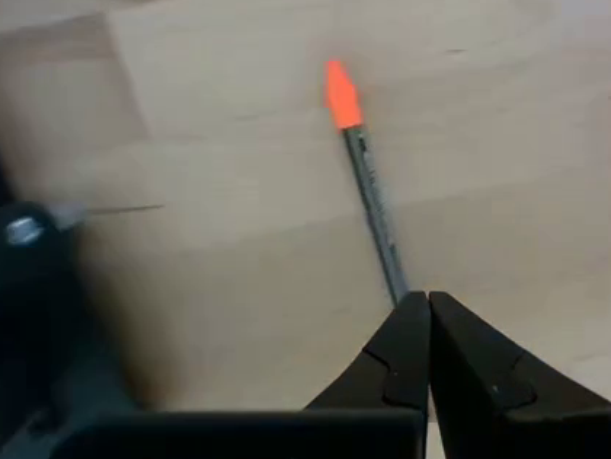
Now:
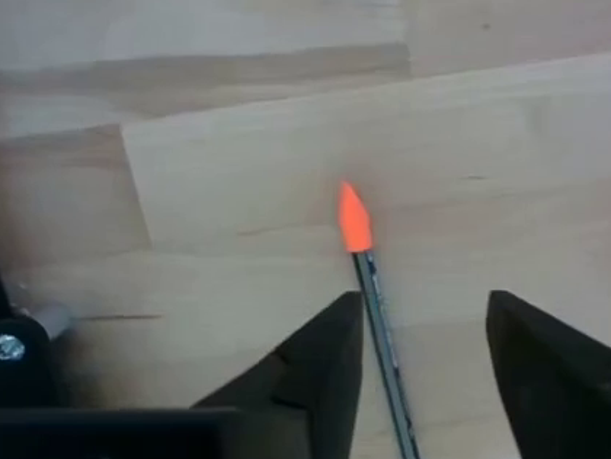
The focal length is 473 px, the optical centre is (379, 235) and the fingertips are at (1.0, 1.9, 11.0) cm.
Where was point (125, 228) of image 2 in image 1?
[122, 120]
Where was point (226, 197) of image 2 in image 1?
[217, 83]
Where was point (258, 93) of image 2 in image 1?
out of view
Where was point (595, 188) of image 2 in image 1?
[577, 58]
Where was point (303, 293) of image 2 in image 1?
[299, 176]
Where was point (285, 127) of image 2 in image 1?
[269, 8]
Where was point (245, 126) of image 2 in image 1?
[228, 8]
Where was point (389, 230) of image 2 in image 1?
[378, 105]
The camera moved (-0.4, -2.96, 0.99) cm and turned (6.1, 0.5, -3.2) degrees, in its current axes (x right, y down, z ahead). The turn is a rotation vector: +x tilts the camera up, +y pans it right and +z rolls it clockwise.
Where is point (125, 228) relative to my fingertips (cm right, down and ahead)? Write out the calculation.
In image 1: (122, 120)
Lens distortion: small
With the camera's turn undone = (122, 120) rotated by (-6.1, -0.5, 3.2) degrees = (128, 158)
Parallax in y = 158 - 228 = -70 px
Pixels from centre = 158 - 235 = -77 px
Depth = (focal length · move down - pixels from centre · move ahead) / parallax = (473 · (-2.96) - (-77) · 0.99) / (-70) = (-1400.08 - (-76.23)) / (-70) = -1323.85 / (-70) = 18.9 cm
Right of the camera = (x - centre x) · depth / focal length = (125 - 379) · 18.9 / 473 = -10.1 cm
Down from the camera = (y - centre y) · depth / focal length = (228 - 235) · 18.9 / 473 = -0.3 cm
Offset = (right, down, depth) - fingertips = (-10.1, -0.3, 18.9) - (1.0, 1.9, 11.0) = (-11.1, -2.2, 7.9) cm
Between the fingers? no
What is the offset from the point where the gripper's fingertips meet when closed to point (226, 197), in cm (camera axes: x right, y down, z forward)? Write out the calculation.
In image 1: (217, 83)
Lens distortion: small
With the camera's turn undone = (217, 83) rotated by (-6.1, -0.5, 3.2) degrees = (224, 128)
Parallax in y = 128 - 197 = -69 px
Pixels from centre = 128 - 235 = -107 px
Depth = (focal length · move down - pixels from centre · move ahead) / parallax = (473 · (-2.96) - (-107) · 0.99) / (-69) = (-1400.08 - (-105.93)) / (-69) = -1294.15 / (-69) = 18.8 cm
Right of the camera = (x - centre x) · depth / focal length = (226 - 379) · 18.8 / 473 = -6.1 cm
Down from the camera = (y - centre y) · depth / focal length = (197 - 235) · 18.8 / 473 = -1.5 cm
Offset = (right, down, depth) - fingertips = (-6.1, -1.5, 18.8) - (1.0, 1.9, 11.0) = (-7.1, -3.4, 7.8) cm
Between the fingers? no
